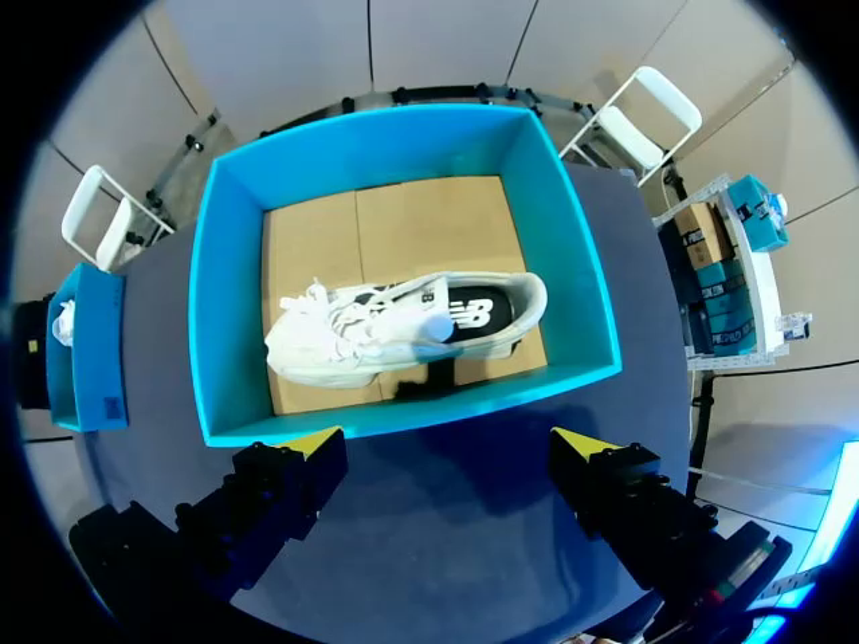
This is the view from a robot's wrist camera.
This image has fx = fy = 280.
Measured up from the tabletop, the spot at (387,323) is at 0.103 m.
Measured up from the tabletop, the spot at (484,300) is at 0.058 m.
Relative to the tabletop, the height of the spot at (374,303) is 0.088 m.
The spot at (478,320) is 0.053 m above the tabletop.
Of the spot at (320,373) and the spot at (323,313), the spot at (320,373) is lower.
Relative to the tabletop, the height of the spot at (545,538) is 0.000 m.
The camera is 0.336 m above the tabletop.
